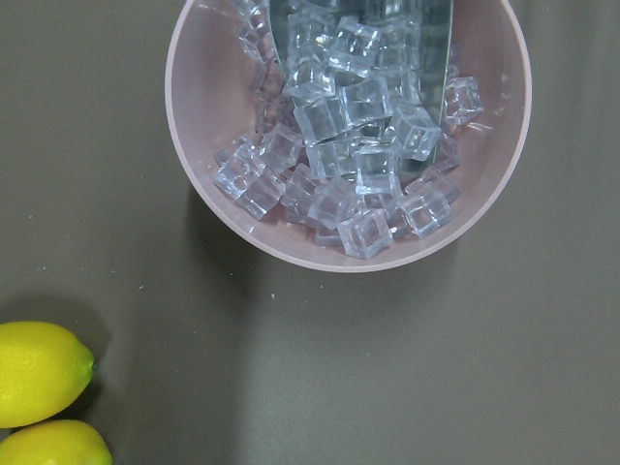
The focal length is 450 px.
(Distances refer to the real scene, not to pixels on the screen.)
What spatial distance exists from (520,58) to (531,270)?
0.17m

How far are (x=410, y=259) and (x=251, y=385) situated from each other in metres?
0.17

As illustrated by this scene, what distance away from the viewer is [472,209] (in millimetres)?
254

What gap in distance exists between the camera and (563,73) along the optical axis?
0.34m

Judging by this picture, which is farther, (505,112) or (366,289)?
(366,289)

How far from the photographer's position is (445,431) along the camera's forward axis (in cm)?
33.9

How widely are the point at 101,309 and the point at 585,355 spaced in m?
0.37

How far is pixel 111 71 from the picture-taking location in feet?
1.11

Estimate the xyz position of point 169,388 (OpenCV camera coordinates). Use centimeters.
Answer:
(-10.7, 11.9, 33.6)

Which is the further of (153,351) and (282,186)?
(153,351)

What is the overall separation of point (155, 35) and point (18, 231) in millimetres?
179

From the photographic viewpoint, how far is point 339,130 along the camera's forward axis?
10.05 inches

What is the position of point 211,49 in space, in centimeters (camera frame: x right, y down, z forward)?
(-6.1, -11.1, 27.5)

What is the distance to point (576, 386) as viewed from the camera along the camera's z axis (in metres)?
0.34

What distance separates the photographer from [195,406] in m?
0.34

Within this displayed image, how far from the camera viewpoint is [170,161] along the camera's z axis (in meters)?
0.34

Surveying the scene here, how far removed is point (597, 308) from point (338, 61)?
0.888 ft

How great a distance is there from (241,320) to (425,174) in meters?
0.17

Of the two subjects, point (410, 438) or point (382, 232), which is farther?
point (410, 438)

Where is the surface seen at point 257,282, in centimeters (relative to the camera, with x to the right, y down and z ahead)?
(-4.1, 3.9, 33.8)

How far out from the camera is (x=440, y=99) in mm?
253
